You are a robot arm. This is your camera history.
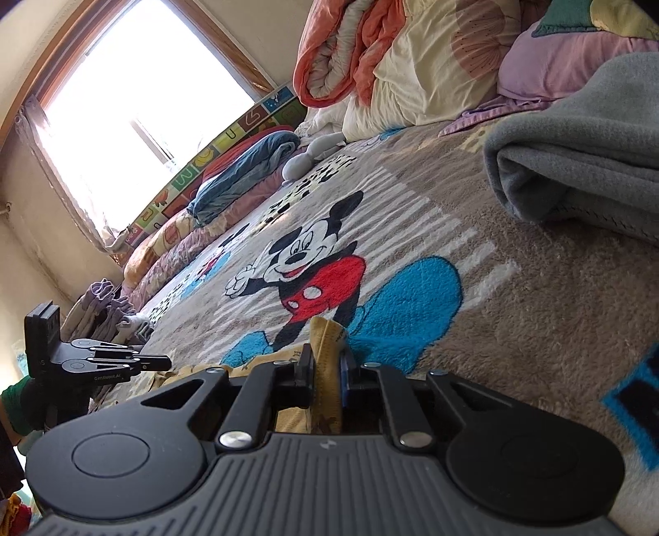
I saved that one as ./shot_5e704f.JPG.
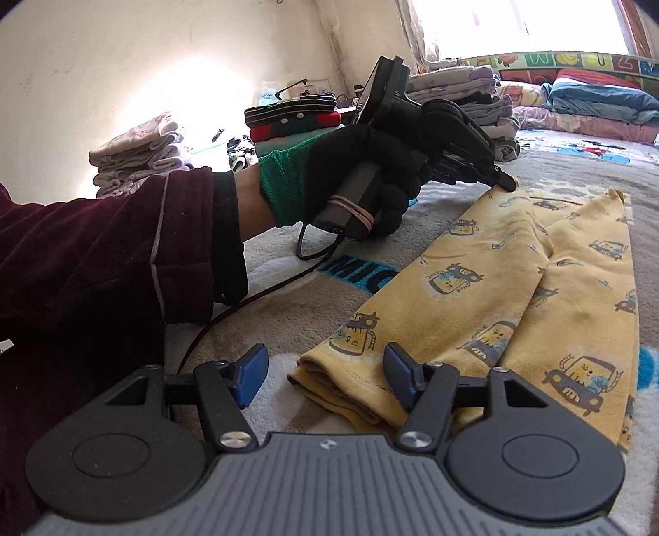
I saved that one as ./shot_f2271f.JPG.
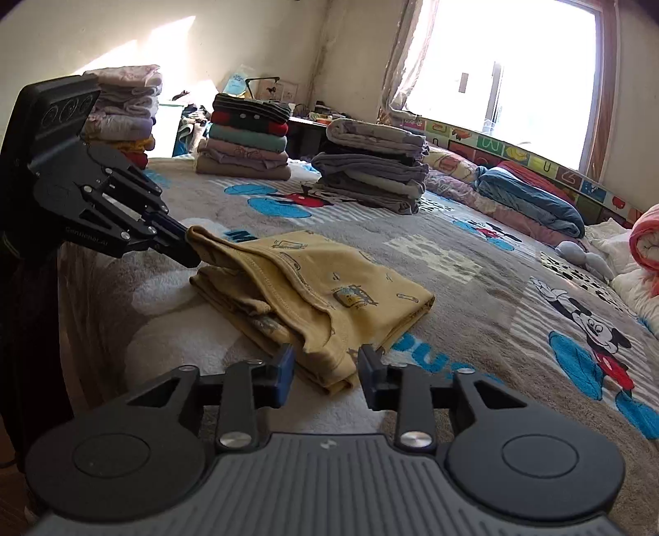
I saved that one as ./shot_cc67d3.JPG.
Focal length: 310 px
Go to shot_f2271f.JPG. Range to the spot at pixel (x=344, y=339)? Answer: 6.7 inches
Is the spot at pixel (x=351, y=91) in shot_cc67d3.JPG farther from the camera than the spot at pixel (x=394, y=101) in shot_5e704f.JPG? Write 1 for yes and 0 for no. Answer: 1
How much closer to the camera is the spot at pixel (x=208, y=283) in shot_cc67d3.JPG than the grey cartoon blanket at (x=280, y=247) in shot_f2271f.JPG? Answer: 3.4 inches
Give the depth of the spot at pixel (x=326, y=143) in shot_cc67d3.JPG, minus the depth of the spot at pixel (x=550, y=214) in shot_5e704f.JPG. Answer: 24.1 inches
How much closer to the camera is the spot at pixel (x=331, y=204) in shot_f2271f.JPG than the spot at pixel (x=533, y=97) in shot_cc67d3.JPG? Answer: 44.0 inches
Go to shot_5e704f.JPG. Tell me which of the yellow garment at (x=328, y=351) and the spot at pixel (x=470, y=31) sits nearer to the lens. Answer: the yellow garment at (x=328, y=351)
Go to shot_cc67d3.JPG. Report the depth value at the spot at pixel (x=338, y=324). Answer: 8.3 inches
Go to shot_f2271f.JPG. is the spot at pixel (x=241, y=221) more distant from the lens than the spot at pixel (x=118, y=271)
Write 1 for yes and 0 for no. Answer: 1
